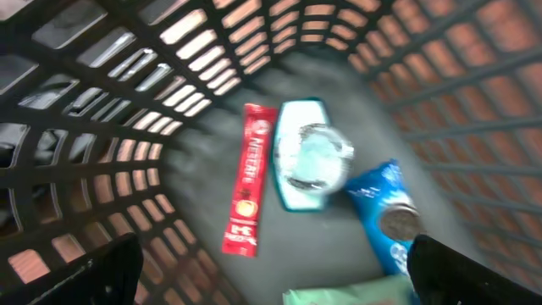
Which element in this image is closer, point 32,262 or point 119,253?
point 119,253

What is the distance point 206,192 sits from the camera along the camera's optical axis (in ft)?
0.947

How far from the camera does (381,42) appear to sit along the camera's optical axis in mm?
219

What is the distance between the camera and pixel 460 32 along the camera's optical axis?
155mm

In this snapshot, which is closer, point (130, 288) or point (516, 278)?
point (130, 288)

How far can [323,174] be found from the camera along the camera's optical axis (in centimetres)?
12.0

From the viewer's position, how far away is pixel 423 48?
0.186m

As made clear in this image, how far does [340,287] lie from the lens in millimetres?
287

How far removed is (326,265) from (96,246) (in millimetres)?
214

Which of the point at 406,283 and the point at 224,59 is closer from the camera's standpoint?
the point at 224,59

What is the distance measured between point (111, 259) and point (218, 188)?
8.10 inches

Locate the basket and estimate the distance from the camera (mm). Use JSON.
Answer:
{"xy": [101, 127], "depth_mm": 182}

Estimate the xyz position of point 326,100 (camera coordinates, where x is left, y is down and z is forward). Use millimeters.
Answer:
(-56, -56, 290)

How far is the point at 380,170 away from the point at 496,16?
167 millimetres

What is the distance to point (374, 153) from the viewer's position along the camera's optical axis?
0.956 ft

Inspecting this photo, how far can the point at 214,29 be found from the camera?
0.173 meters

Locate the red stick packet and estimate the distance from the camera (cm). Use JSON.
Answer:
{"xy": [250, 180], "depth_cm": 28.3}

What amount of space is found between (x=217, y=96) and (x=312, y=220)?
0.160m

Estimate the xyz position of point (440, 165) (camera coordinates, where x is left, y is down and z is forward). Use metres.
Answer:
(-0.158, 0.012, 0.258)
